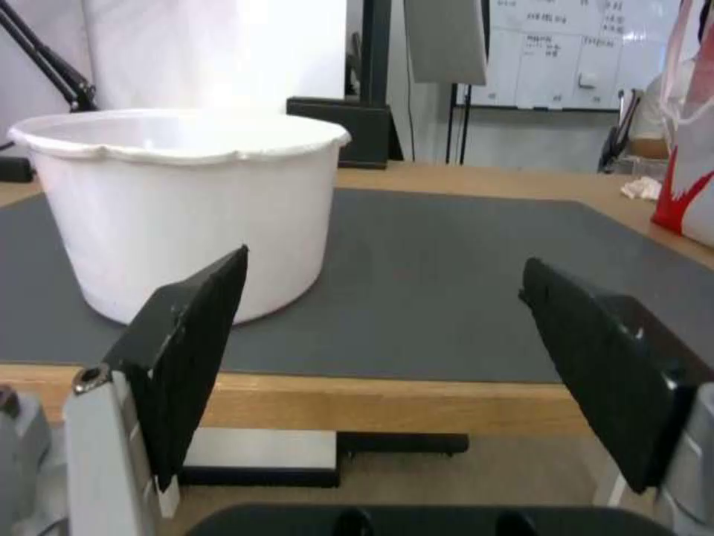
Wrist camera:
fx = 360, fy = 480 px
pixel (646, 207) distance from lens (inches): 24
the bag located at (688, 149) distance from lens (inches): 18
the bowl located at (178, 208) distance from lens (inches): 8
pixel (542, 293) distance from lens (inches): 5
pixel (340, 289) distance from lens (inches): 13
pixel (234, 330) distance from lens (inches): 10
